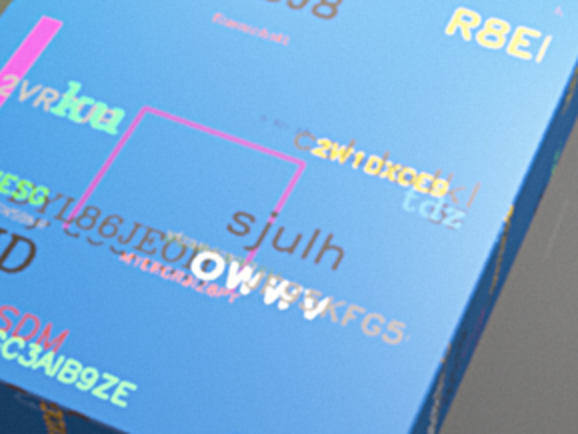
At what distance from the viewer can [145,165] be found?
1.312 ft

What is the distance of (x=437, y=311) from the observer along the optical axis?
0.37 metres

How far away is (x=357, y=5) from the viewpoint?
439mm

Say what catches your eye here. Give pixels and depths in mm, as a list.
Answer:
- box [219,213]: 390 mm

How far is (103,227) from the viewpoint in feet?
1.27

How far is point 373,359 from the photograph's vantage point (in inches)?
14.26

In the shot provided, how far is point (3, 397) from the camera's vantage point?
36.4 centimetres

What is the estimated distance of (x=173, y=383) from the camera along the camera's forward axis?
35.7cm
